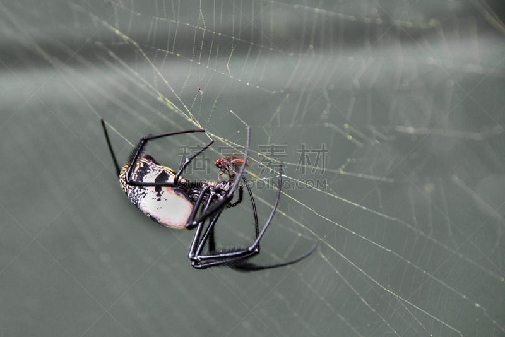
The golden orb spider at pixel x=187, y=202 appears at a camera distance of 117 mm.
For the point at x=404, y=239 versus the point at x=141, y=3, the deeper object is the point at x=404, y=239.
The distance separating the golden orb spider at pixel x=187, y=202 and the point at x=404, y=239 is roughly 93 mm.
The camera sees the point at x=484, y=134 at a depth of 169 mm.
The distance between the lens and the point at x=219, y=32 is 137 mm.
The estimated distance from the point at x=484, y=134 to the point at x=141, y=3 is 155 mm.
